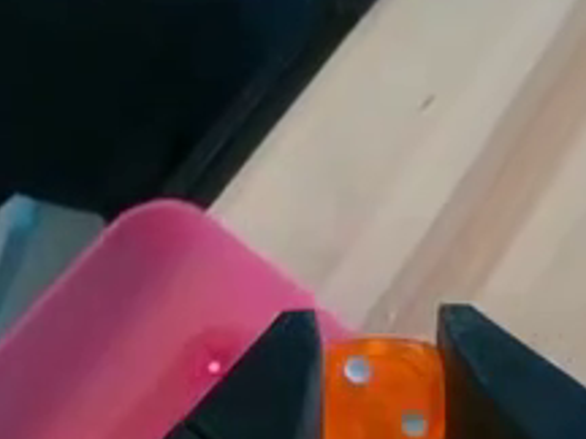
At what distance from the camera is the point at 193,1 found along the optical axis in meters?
0.61

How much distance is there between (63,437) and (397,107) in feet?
0.53

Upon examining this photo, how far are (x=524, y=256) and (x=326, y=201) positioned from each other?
70 millimetres

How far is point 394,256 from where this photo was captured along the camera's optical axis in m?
0.29

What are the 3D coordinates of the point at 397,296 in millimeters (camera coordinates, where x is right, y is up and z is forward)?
(34, -25, 288)

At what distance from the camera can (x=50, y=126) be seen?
643 millimetres

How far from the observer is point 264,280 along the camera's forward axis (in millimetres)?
240

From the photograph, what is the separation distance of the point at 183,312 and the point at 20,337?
0.196 feet

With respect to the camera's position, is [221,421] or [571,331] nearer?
[221,421]

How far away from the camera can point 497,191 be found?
0.30 meters

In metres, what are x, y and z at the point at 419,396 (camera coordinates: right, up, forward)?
(0.014, -0.020, 0.097)

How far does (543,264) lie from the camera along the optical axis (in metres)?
0.28

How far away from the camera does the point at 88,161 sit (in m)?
0.65

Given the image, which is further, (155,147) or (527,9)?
(155,147)

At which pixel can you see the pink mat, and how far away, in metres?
[31,437], 0.266 metres

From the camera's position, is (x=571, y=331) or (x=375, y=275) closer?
(x=571, y=331)

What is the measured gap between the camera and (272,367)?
8.8 centimetres

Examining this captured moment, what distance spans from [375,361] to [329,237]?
0.20 m
